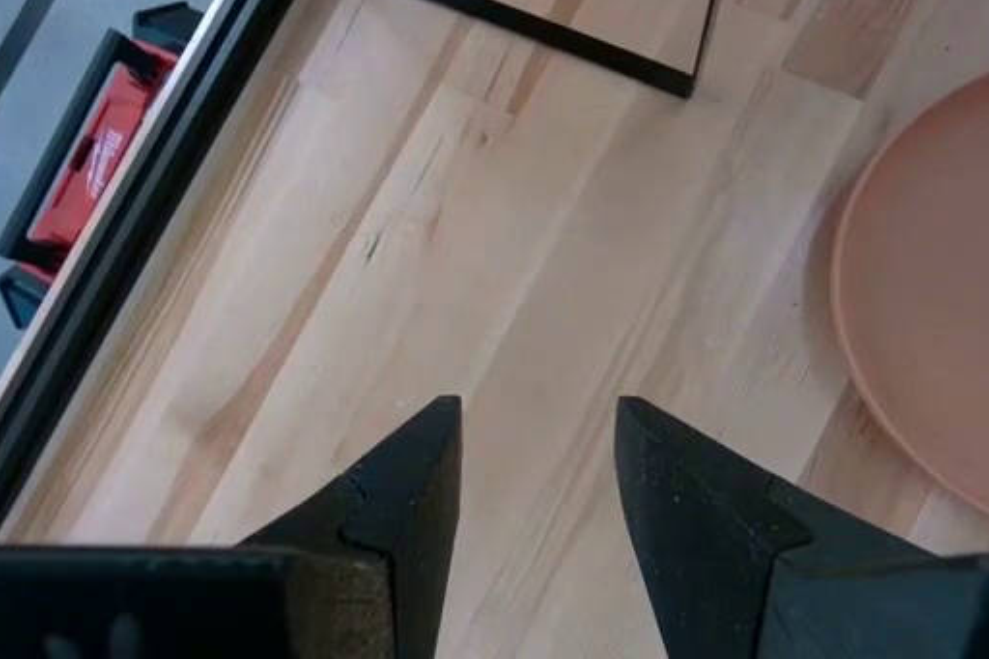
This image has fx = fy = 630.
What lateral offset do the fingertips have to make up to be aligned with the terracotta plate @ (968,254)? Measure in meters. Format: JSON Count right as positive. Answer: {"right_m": 0.185}
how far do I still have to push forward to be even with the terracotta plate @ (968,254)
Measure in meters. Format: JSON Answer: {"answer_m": 0.150}
